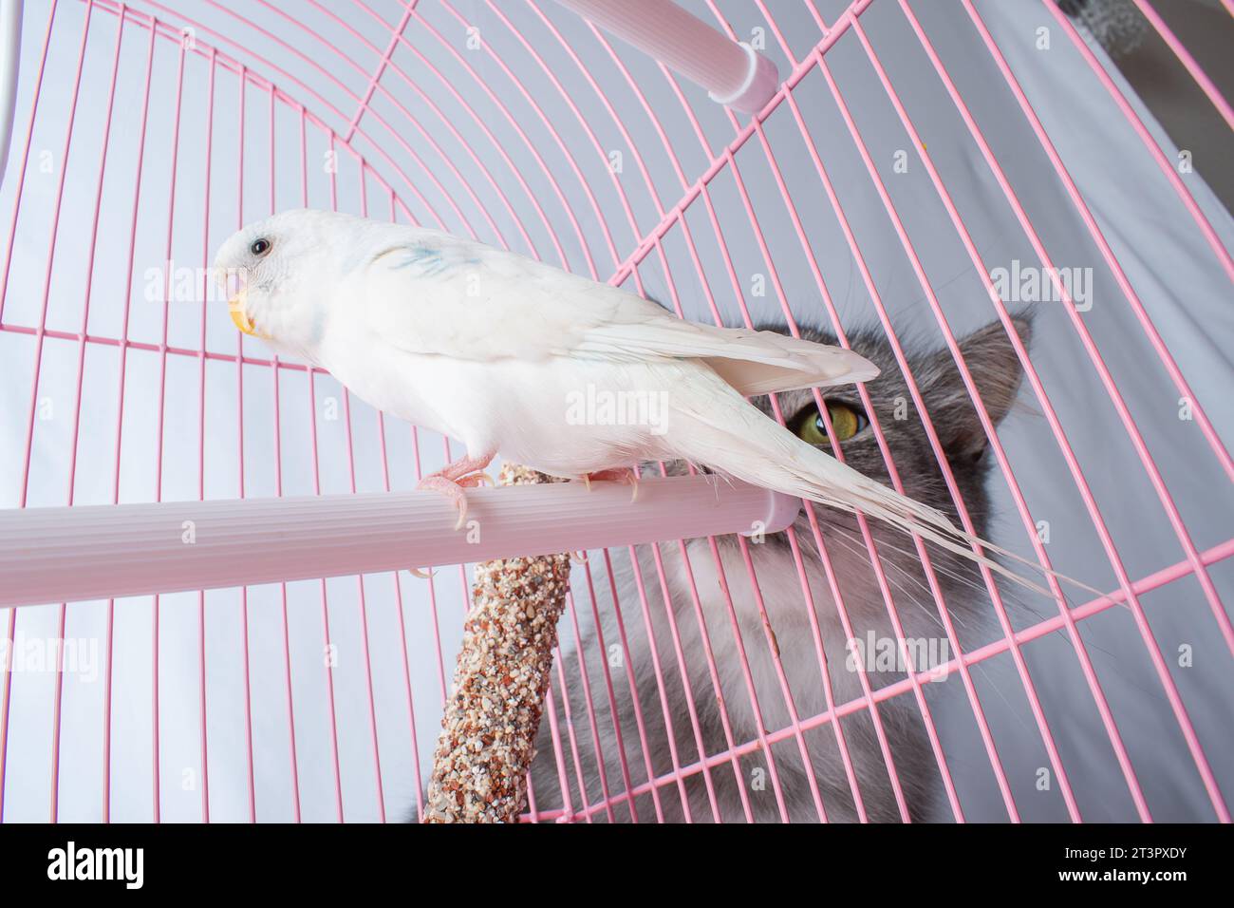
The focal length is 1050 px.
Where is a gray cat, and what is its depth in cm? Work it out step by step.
Position in the image: (785, 632)
Edges: (604, 821), (1029, 328)
Apparent size = √((1029 − 604)² + (821 − 328)²) = 651 px
True size ≈ 24.0 cm
Depth = focal length × true size / apparent size = 1050 × 24.0 / 651 = 38.7 cm
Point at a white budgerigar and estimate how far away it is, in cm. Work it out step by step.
Position in the image: (542, 365)
Edges: (221, 259), (999, 550)
Apparent size = √((999 − 221)² + (550 − 259)²) = 831 px
True size ≈ 17.0 cm
Depth = focal length × true size / apparent size = 1050 × 17.0 / 831 = 21.5 cm
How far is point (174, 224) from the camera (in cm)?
46.2
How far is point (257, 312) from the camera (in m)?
0.25
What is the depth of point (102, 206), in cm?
45.8
